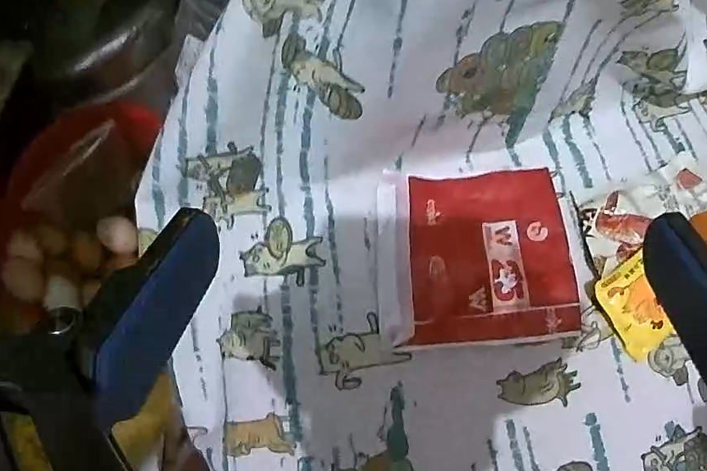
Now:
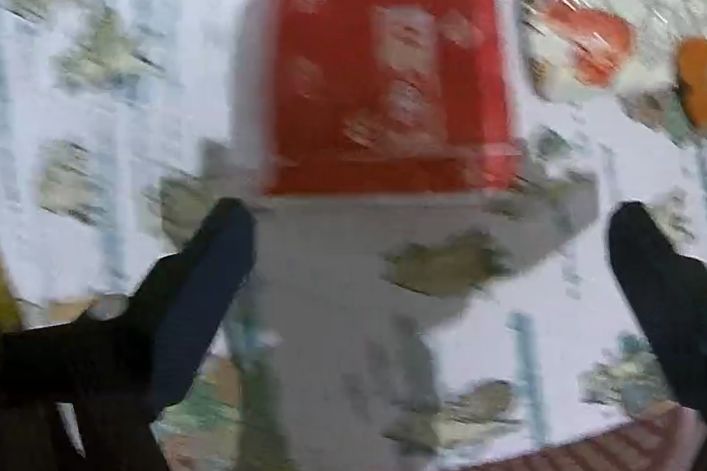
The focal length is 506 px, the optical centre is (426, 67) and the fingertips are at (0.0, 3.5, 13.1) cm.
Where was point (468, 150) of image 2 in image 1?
[548, 307]
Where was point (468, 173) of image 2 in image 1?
[549, 323]
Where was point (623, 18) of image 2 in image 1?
[650, 217]
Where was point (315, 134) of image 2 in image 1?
[440, 303]
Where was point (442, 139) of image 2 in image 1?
[529, 301]
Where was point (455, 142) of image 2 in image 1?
[538, 303]
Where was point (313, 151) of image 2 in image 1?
[439, 313]
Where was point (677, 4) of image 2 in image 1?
[687, 198]
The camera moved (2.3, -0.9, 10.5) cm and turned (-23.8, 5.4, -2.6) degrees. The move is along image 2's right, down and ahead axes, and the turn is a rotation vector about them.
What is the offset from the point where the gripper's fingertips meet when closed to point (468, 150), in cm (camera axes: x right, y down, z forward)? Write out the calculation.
In image 1: (548, 307)
Lens distortion: too large to triangulate
Depth by eye ≈ 18.4 cm
Right of the camera = (x − centre x) × depth ÷ focal length = (468 − 426) × 18.4 ÷ 506 = 1.5 cm
Down from the camera = (y − centre y) × depth ÷ focal length = (150 − 67) × 18.4 ÷ 506 = 3.0 cm
Offset = (right, down, depth) − fingertips = (1.5, 3.0, 18.4) − (0.0, 3.5, 13.1) = (1.5, -0.5, 5.3) cm
If I closed now, would that point be between the fingertips? no
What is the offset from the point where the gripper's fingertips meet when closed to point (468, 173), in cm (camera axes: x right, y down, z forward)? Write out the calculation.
In image 1: (549, 323)
Lens distortion: too large to triangulate
Depth by eye ≈ 18.1 cm
Right of the camera = (x − centre x) × depth ÷ focal length = (468 − 426) × 18.1 ÷ 506 = 1.5 cm
Down from the camera = (y − centre y) × depth ÷ focal length = (173 − 67) × 18.1 ÷ 506 = 3.8 cm
Offset = (right, down, depth) − fingertips = (1.5, 3.8, 18.1) − (0.0, 3.5, 13.1) = (1.5, 0.3, 5.0) cm
If I closed now, would that point be between the fingertips? no
